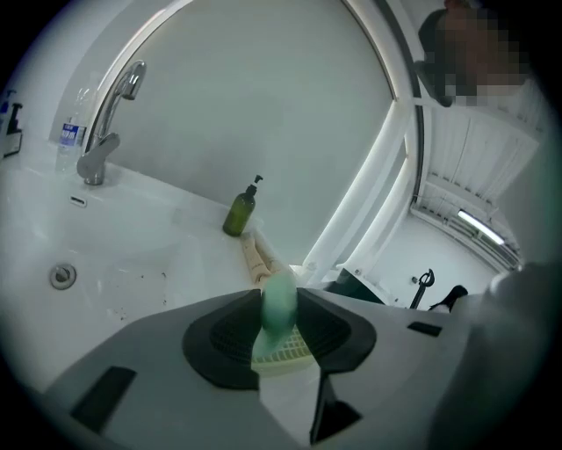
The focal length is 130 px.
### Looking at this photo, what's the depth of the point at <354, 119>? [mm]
720 millimeters

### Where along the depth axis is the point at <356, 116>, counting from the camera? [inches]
28.2 inches

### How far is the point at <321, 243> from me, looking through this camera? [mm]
1129 millimeters

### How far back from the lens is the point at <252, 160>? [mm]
573 millimeters

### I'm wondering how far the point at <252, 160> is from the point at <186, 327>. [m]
0.639 meters

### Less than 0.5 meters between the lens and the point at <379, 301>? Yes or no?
no

